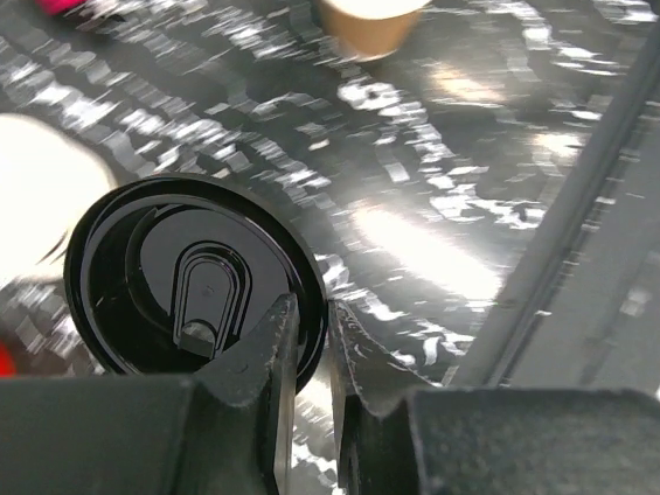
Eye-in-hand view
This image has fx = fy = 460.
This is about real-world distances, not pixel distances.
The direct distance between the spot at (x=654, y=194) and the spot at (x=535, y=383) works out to 20 cm.
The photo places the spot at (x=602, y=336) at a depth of 39 cm.
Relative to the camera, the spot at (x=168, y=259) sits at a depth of 15 cm.
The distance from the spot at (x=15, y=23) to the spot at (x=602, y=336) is 59 cm.
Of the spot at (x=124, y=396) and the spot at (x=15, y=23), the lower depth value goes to the spot at (x=124, y=396).
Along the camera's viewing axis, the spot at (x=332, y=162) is 40 cm out.
